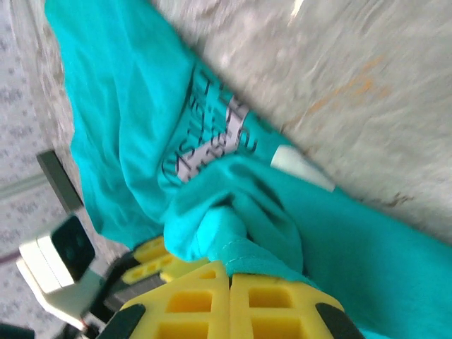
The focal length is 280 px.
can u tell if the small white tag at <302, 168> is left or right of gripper Right.
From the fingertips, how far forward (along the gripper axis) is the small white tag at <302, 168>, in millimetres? Roughly 51 millimetres.
